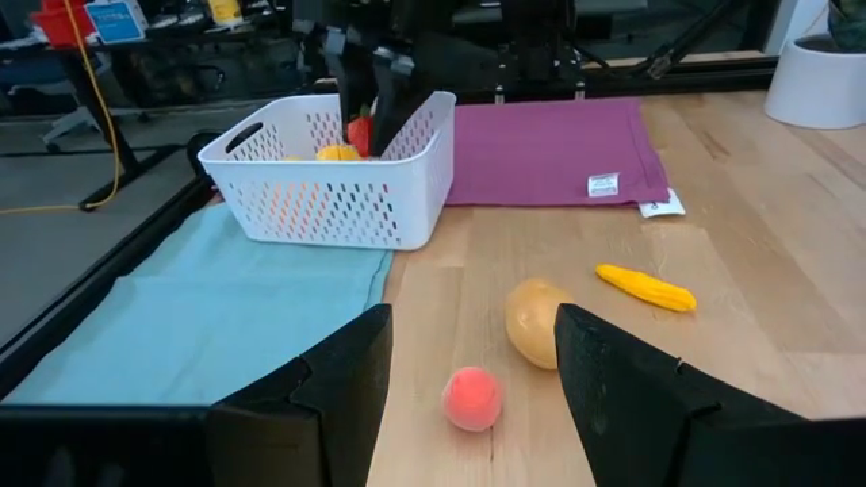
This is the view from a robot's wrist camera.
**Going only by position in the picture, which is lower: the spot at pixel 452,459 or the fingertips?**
the spot at pixel 452,459

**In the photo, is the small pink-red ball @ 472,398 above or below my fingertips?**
below

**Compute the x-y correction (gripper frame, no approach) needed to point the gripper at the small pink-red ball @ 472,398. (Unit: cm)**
0.7 to the right, then 8.9 down

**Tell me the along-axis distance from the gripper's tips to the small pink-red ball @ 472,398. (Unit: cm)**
8.2

